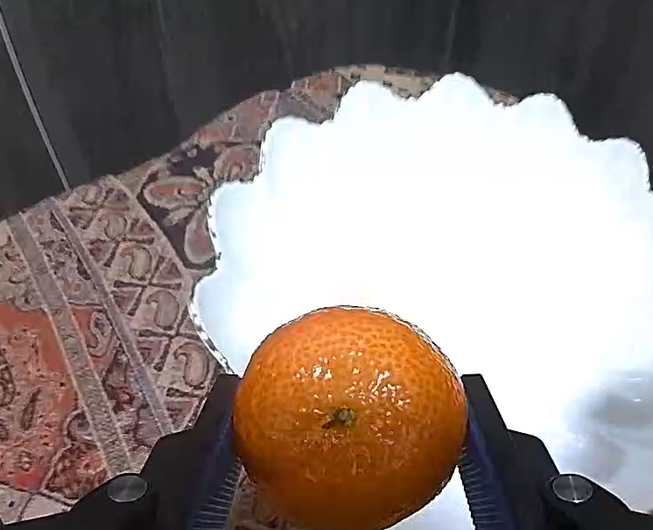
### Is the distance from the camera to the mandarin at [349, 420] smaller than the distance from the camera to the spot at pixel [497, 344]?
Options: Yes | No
Yes

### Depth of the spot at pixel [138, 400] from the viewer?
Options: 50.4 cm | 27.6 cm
27.6 cm

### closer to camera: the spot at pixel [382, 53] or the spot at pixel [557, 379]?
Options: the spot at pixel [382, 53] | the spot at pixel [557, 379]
the spot at pixel [557, 379]

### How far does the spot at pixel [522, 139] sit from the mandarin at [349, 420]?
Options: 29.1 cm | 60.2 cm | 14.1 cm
29.1 cm

